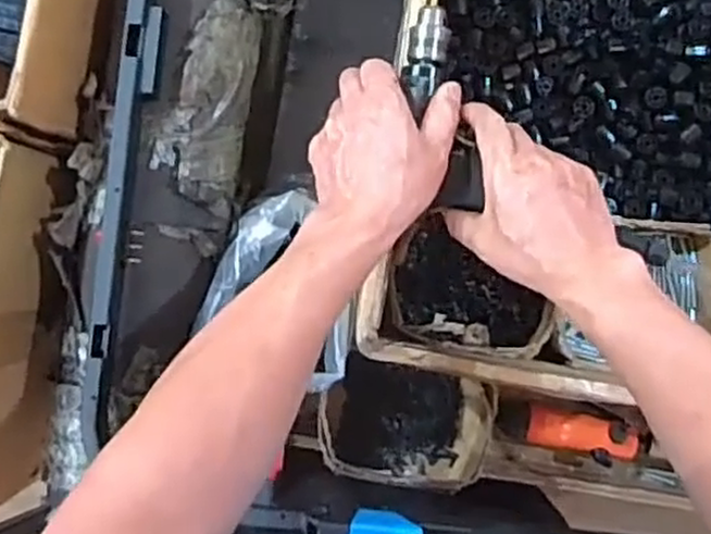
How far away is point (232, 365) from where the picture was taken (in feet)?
1.60

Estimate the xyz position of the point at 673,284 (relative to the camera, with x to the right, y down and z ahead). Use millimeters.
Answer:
(323, 17, 807)

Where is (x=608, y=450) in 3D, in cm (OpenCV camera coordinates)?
(26.6, 19.1, 84.6)

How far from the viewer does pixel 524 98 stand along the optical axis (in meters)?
0.82

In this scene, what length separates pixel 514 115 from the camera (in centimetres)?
82.0

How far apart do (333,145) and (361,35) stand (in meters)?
0.34

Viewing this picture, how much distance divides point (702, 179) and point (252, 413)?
20.21 inches

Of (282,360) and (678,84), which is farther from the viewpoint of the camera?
(678,84)

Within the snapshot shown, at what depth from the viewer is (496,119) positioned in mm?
595

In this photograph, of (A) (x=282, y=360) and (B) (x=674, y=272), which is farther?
(B) (x=674, y=272)

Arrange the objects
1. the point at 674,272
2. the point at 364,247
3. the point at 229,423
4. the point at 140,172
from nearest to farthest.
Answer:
the point at 229,423 < the point at 364,247 < the point at 140,172 < the point at 674,272

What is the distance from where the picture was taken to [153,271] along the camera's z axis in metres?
0.68

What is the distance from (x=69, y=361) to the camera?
0.68 meters

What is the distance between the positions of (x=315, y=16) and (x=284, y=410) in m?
0.52

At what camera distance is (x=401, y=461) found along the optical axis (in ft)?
2.81

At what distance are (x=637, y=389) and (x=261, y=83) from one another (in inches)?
21.78

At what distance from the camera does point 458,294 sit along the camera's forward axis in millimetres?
790

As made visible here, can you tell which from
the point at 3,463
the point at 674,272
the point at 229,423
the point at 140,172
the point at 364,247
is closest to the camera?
the point at 229,423

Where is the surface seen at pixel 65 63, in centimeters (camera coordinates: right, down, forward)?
(-23.4, -16.5, 64.8)

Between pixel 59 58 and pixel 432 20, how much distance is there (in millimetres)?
297

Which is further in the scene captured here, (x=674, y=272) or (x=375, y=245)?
(x=674, y=272)

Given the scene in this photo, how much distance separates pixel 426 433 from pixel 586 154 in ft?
1.11

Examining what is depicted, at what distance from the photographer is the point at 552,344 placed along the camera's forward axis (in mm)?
806
